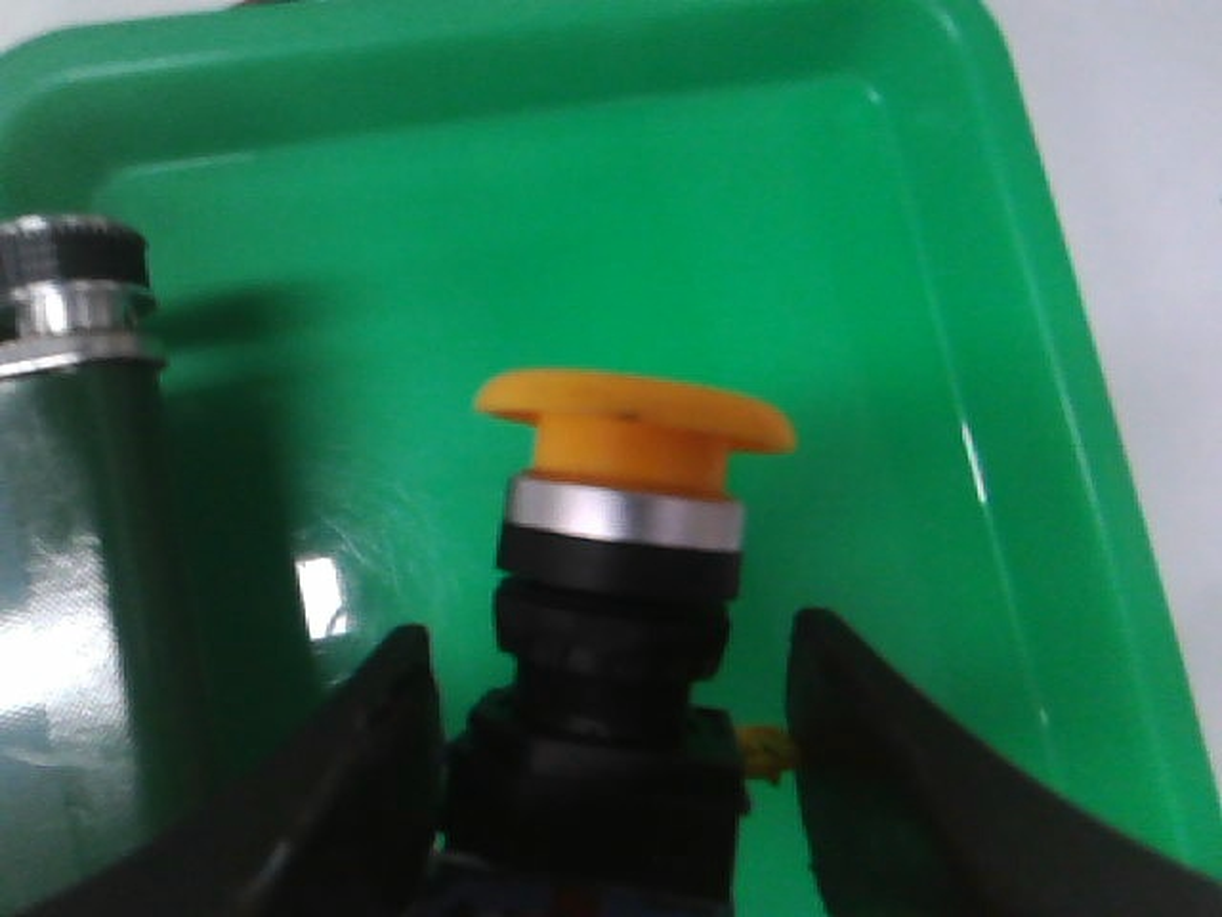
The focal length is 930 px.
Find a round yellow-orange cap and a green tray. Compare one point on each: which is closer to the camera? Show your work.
Round yellow-orange cap: pixel (613, 428), depth ≈ 10.5 cm
Green tray: pixel (783, 201), depth ≈ 23.9 cm
Comparison: 10.5 < 23.9
Closer to the camera: round yellow-orange cap
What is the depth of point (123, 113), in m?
0.195
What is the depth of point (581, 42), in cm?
21.4
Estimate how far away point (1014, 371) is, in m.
0.223
